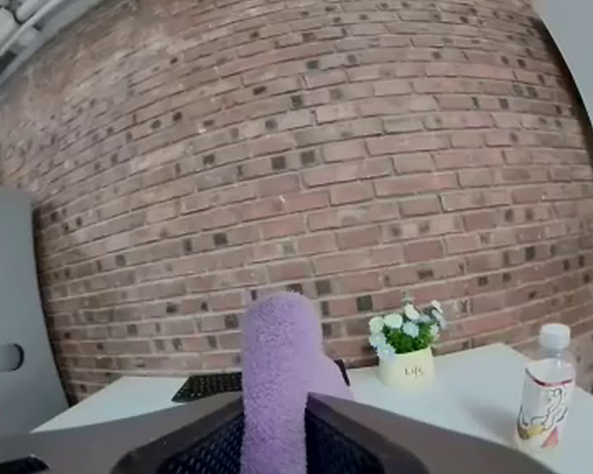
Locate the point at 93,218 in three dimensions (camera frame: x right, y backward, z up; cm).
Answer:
(-70.5, -71.7, 8.5)

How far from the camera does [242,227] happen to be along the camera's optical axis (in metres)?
0.674

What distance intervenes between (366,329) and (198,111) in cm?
81.3

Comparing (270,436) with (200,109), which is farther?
(200,109)

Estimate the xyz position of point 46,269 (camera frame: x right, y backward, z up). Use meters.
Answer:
(-1.003, -0.726, -0.099)

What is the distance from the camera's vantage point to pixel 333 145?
0.672 meters

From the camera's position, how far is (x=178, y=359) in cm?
66.3

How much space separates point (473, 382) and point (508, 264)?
386 mm

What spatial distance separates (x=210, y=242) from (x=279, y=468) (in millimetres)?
659

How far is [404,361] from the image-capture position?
47.4cm

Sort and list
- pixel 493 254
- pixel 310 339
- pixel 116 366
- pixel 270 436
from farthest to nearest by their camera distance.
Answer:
pixel 116 366 > pixel 493 254 > pixel 310 339 > pixel 270 436

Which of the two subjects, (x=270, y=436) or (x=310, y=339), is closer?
(x=270, y=436)

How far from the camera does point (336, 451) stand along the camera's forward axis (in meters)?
0.064

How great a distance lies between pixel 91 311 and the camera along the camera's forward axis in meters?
0.697

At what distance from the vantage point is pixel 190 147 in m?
0.702

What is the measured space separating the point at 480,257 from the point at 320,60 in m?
0.738

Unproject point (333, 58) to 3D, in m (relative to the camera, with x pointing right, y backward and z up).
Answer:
(0.117, -0.690, 0.547)

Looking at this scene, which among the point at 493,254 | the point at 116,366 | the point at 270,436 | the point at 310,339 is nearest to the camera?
the point at 270,436

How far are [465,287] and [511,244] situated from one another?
202mm

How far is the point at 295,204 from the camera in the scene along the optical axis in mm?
668

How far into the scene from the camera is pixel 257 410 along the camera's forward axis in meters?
0.075

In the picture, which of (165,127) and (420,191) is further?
(165,127)

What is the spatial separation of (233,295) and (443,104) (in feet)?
2.734
